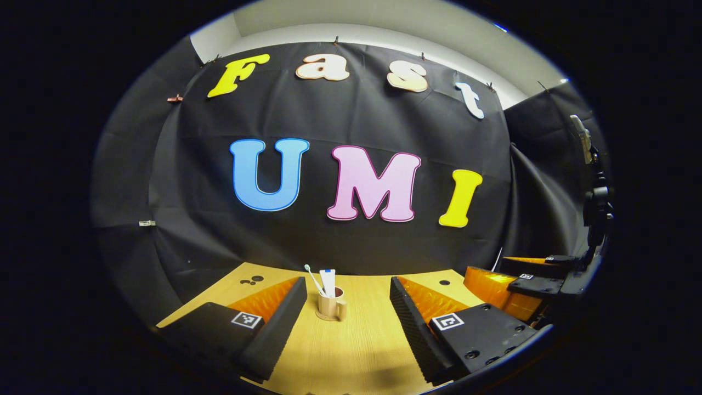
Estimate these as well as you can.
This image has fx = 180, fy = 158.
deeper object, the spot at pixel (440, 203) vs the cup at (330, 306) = The spot at pixel (440, 203).
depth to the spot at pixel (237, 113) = 540 mm.
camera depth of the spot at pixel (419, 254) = 721 mm.
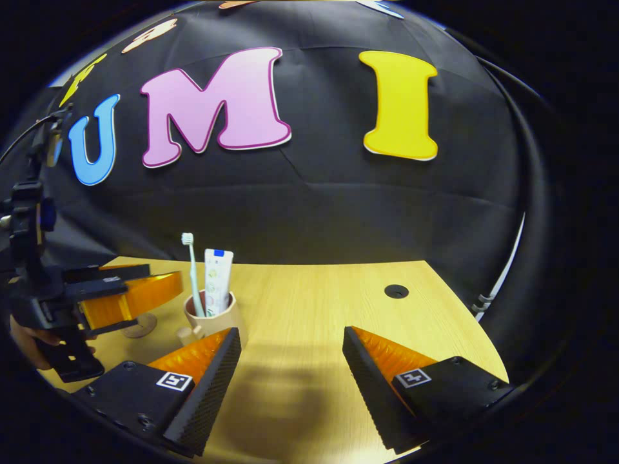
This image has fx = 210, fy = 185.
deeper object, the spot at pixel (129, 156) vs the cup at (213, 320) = The spot at pixel (129, 156).
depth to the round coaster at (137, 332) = 250 mm.
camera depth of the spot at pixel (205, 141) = 361 mm.
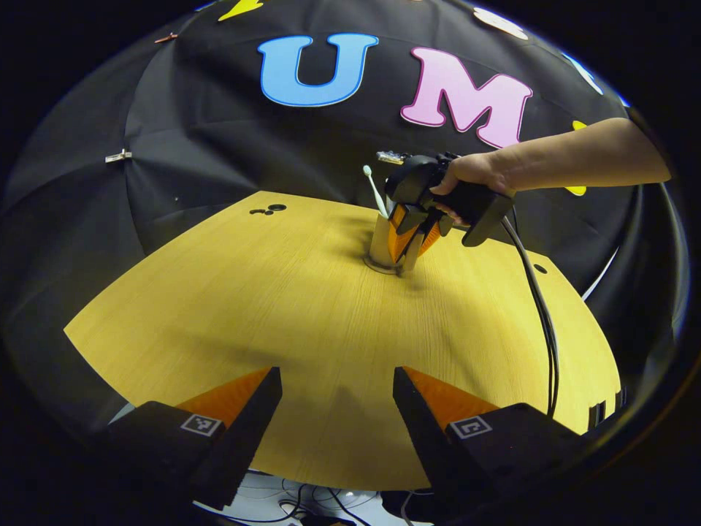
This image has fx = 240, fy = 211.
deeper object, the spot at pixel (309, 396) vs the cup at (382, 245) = The cup at (382, 245).
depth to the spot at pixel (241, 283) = 337 mm.
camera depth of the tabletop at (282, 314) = 301 mm.
